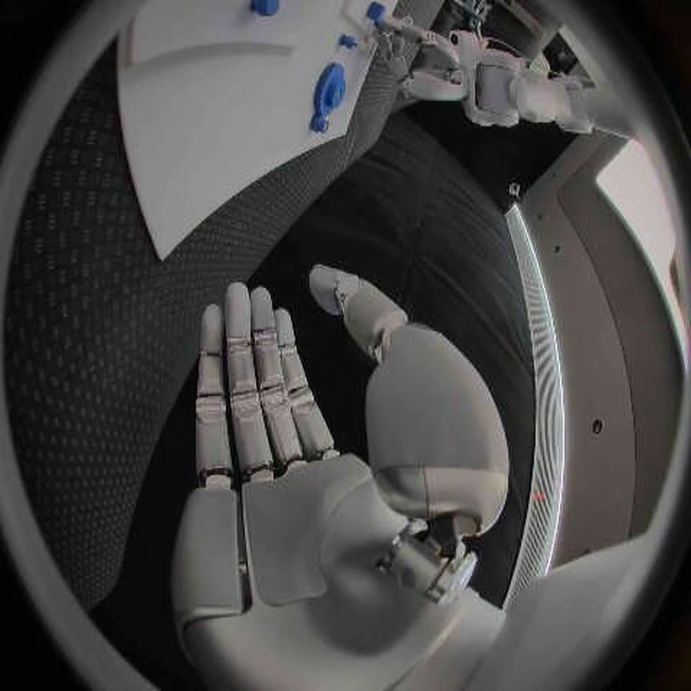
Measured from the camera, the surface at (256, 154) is 15.2cm away.
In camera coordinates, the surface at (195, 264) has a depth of 16.1cm.
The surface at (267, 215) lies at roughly 25.0cm from the camera.
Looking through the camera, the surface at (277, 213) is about 27.5cm away.
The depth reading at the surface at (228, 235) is 19.1cm.
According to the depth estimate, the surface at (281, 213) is 28.9cm from the camera.
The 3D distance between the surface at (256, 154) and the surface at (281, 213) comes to 13.8cm.
